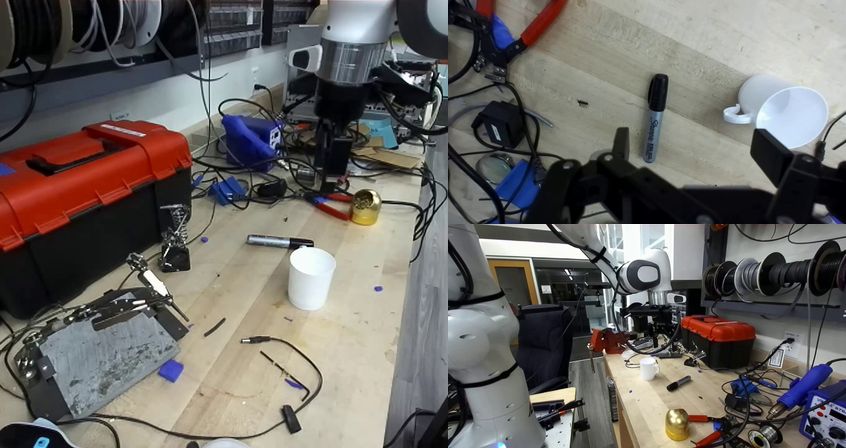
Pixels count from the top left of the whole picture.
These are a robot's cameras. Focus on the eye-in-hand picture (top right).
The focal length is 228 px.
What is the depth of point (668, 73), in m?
0.318
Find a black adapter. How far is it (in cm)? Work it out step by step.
Pixel: (504, 124)
Opposite edges: (483, 109), (523, 138)
Apparent size = √((523 - 483)² + (138 - 109)²) = 49 px
Physical size ≈ 7.2 cm
Depth = focal length · physical size / apparent size = 228 · 7.2 / 49 = 33.5 cm
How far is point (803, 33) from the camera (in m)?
0.287
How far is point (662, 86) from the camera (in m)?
0.304
